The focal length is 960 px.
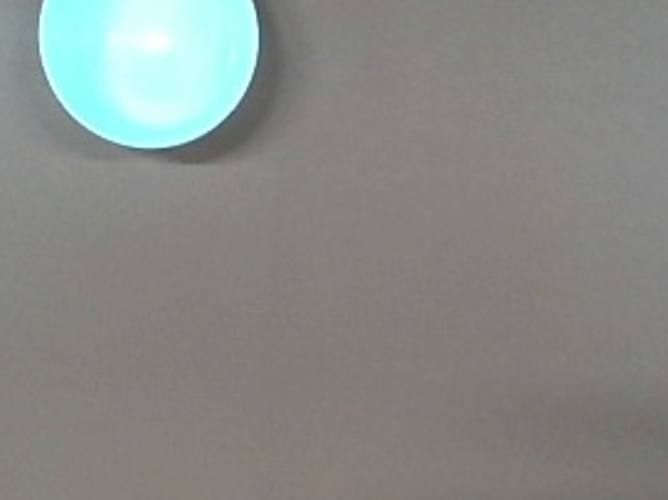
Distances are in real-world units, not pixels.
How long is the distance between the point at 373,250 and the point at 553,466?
17.7 cm

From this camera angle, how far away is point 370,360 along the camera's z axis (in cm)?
58.5

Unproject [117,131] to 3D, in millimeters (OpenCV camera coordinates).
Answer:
(-124, -67, 545)

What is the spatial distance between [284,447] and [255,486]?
0.03m

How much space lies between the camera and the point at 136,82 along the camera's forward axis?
56.5 cm

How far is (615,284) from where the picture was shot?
0.58 meters

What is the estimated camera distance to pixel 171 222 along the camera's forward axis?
0.58 metres

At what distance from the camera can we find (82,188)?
1.881 ft

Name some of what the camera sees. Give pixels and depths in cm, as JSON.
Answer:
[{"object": "blue bowl", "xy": [149, 38], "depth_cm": 56.3}]

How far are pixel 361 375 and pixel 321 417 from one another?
0.118ft

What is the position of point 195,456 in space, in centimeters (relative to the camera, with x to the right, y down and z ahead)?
(-8.6, 12.9, 58.8)

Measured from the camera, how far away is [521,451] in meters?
0.59

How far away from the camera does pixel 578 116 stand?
1.886ft

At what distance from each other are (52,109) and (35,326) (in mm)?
132

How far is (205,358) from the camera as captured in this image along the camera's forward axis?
1.912 feet
